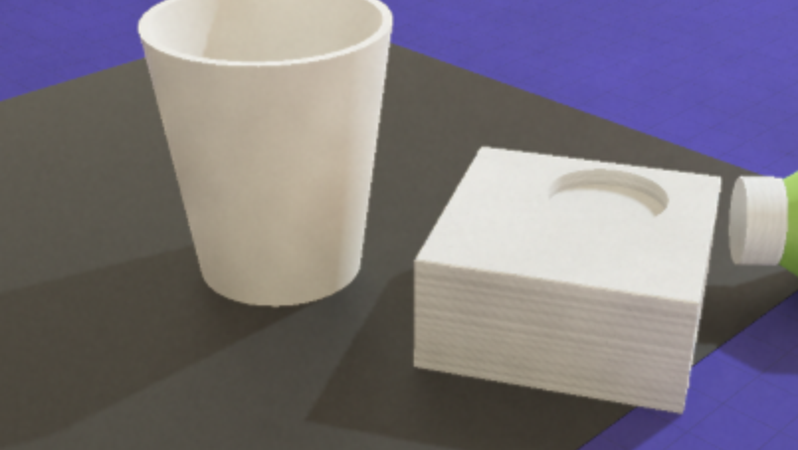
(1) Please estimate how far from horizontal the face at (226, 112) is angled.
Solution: Approx. 82°.
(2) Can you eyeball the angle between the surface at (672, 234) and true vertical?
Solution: Approx. 90°.
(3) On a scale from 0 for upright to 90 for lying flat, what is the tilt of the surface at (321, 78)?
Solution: Approx. 8°.
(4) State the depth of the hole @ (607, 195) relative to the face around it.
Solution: Approx. 0.6 cm.
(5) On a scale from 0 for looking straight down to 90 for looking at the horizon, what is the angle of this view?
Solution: Approx. 61°.
